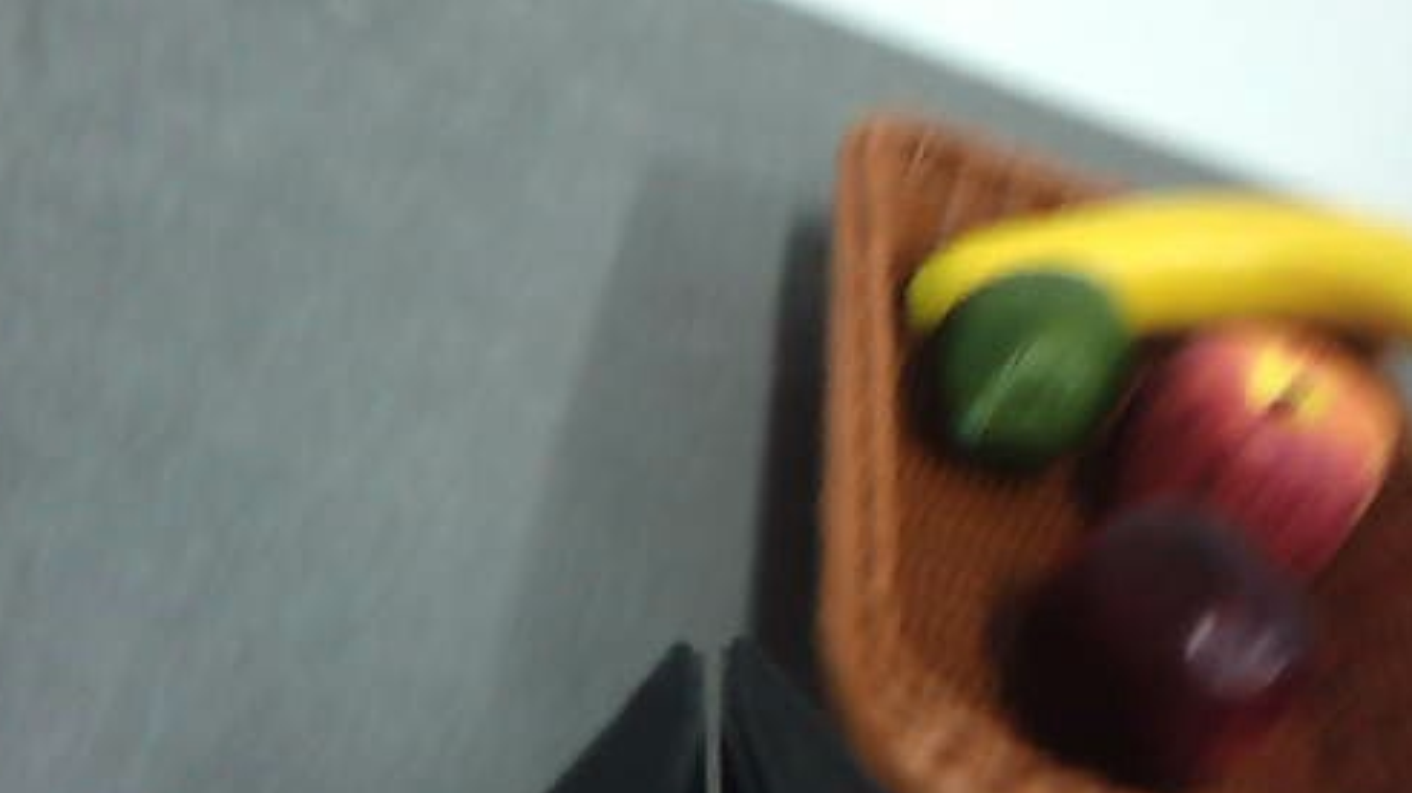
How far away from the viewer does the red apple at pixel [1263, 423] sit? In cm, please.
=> 35.0 cm
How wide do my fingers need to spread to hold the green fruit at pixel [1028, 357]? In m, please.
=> 0.059 m
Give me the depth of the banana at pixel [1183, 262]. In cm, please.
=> 43.1 cm
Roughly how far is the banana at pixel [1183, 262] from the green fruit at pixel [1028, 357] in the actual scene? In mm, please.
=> 94 mm
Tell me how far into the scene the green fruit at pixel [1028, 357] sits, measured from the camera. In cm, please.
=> 37.2 cm
